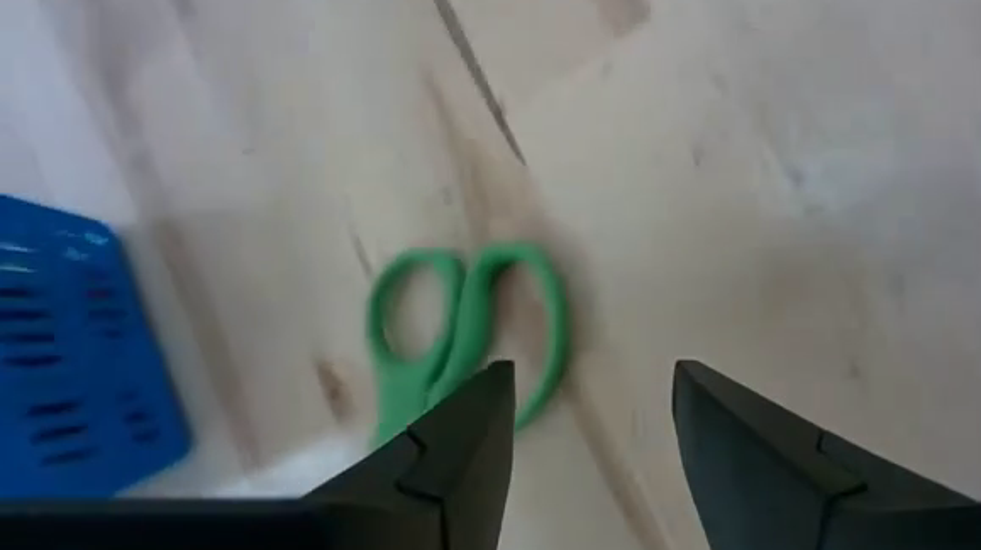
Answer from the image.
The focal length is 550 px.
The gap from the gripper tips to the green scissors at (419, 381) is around 0.058 meters.
